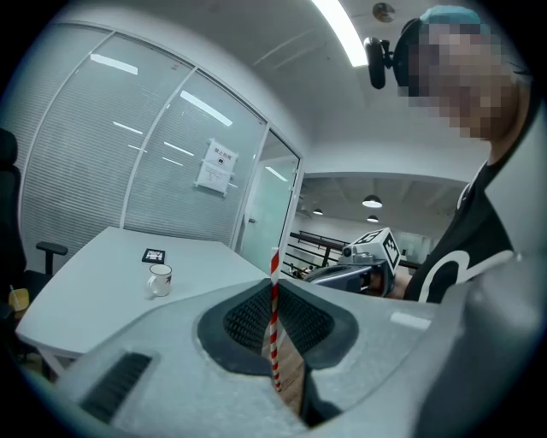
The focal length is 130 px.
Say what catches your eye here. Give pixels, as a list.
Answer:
- cup (158, 278)
- straw (273, 325)

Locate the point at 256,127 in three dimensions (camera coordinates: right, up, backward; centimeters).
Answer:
(-22.4, 116.0, -144.0)

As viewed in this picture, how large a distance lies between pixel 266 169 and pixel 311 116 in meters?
1.680

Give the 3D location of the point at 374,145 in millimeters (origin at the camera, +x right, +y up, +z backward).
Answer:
(1664, 1197, -1657)

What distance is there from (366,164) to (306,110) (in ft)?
5.254

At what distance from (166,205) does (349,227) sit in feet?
20.293

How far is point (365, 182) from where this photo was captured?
141.23 inches

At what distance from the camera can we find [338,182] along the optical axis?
411.1 centimetres

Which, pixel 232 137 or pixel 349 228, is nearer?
pixel 232 137

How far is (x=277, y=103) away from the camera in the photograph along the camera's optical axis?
158.0 centimetres

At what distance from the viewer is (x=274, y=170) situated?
2037mm

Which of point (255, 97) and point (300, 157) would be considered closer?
point (255, 97)

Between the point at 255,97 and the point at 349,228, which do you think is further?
the point at 349,228

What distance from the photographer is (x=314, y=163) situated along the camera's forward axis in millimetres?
2261

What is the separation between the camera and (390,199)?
3.724 meters

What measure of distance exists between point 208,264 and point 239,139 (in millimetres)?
1328

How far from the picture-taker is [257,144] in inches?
59.07

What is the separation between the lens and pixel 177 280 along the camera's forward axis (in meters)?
0.445
